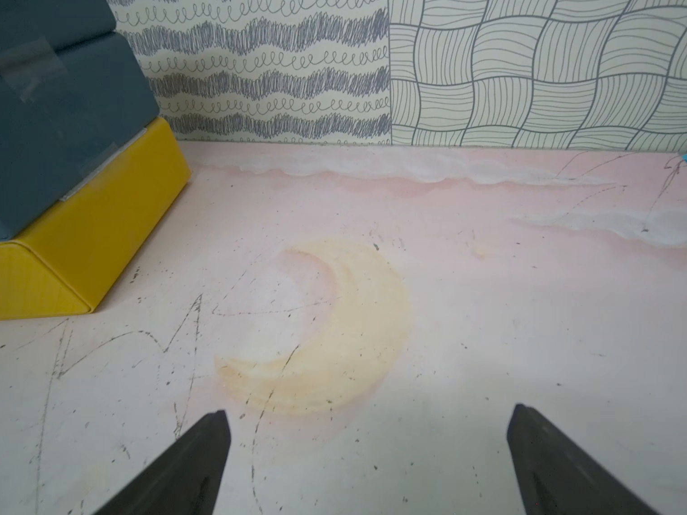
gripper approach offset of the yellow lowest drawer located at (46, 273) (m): 0.120
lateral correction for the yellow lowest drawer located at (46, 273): left
